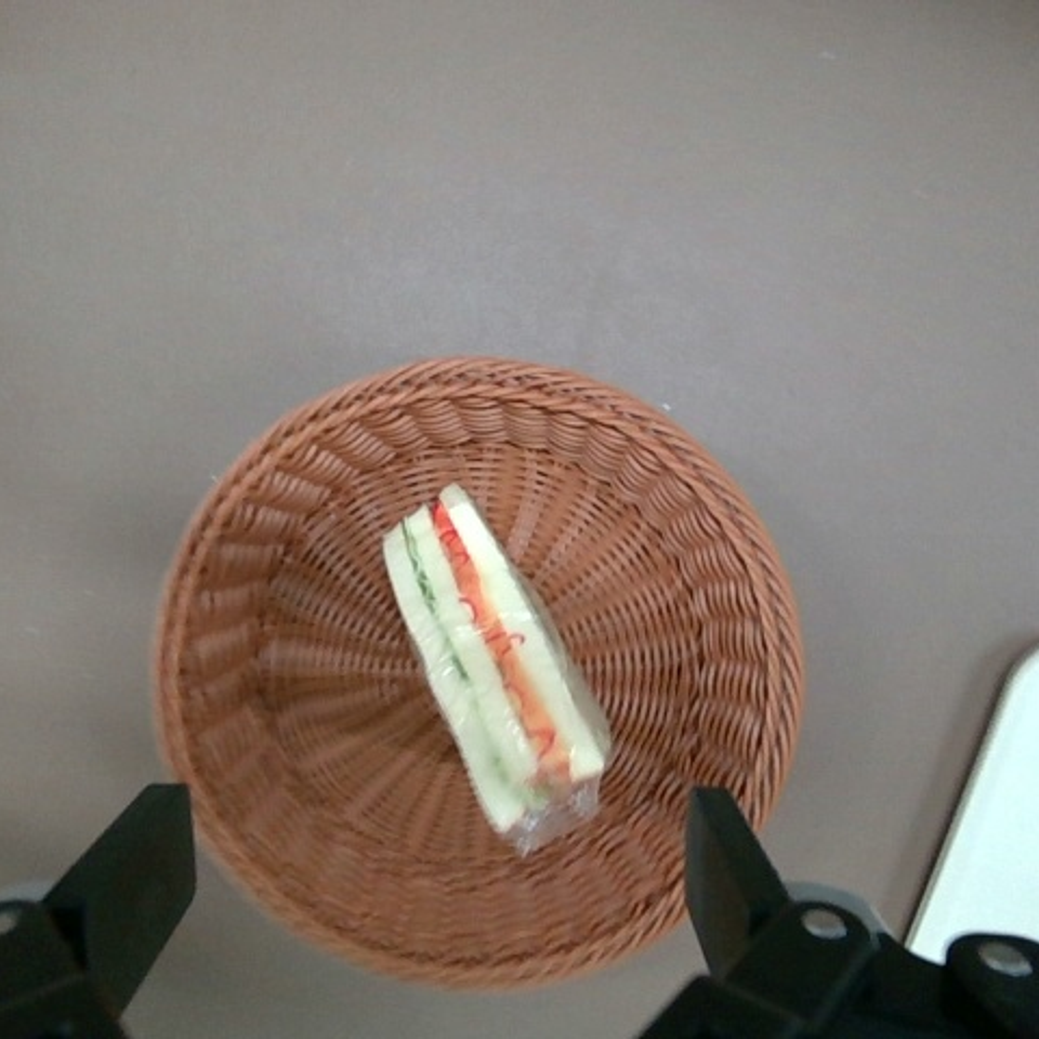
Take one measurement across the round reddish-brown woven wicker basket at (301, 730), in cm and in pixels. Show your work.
Real size ≈ 28.9 cm
Edges: (274, 911), (677, 427)
Size in the image = √((677 - 274)² + (911 - 427)²) = 630 px
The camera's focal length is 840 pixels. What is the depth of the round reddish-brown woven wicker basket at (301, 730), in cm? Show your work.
Depth = focal length · real size / size in the image = 840 · 28.9 / 630 = 38.5 cm
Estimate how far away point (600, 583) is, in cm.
41.0
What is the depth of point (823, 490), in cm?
42.1
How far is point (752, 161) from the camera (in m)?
0.403
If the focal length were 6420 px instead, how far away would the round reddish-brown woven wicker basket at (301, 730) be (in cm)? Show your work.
Depth = focal length · real size / size in the image = 6420 · 28.9 / 630 = 294.5 cm
